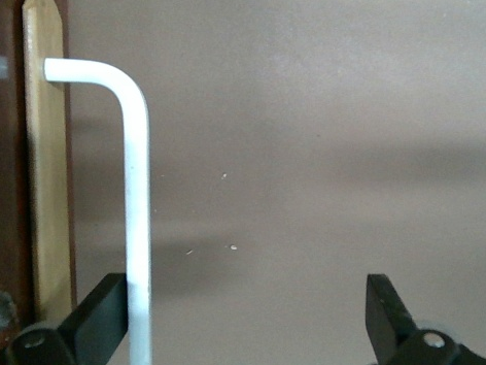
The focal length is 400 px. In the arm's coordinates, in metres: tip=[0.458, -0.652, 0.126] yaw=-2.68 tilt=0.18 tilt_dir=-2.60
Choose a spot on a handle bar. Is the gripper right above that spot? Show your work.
Handle bar: at (136, 210)
Spot straight below the gripper: (228, 225)
Error right in the picture ≈ -0.039 m
Error up in the picture ≈ 0.046 m
Picture right, in the arm's axes = (cos(yaw), sin(yaw)) = (cos(-2.68), sin(-2.68)) = (-0.895, -0.445)
Picture up, in the arm's axes = (-sin(yaw), cos(yaw)) = (0.445, -0.895)
Move = error right * picture right + error up * picture up = -0.039 * (-0.895, -0.445) + 0.046 * (0.445, -0.895) = (0.055, -0.024) m
Target = tip + move = (0.458, -0.652) + (0.055, -0.024) = (0.513, -0.676) m
Length of the move = sqrt(0.055^2 + (-0.024)^2) = 0.060 m
Lined up (within 0.02 m)? 0.060 >= 0.02, so no
